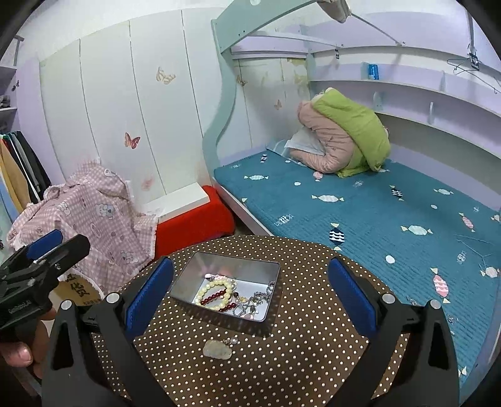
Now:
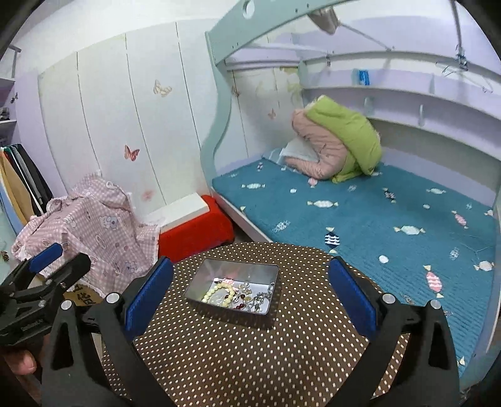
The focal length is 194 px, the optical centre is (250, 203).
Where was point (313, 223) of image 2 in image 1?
[318, 218]
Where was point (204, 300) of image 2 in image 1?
[196, 299]
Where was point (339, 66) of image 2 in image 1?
[348, 59]
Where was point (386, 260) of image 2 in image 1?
[392, 260]
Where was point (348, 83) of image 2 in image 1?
[357, 77]
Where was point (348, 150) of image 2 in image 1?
[355, 144]
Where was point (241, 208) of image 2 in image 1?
[242, 200]
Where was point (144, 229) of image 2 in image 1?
[142, 219]
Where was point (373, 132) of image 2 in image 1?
[381, 128]
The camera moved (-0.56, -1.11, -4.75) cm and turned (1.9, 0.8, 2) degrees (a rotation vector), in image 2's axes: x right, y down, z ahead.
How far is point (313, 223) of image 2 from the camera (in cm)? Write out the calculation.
In image 1: (318, 218)
Lens distortion: small
Corrected for the turn = (318, 218) rotated by (-1.9, -0.8, -2) degrees = (316, 222)
Parallax in x = 316 − 313 = 3 px, too small to triangulate
Depth ≈ 89.9 cm
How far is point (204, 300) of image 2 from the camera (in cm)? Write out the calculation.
In image 1: (196, 299)
Lens distortion: too large to triangulate
Depth ≈ 32.9 cm
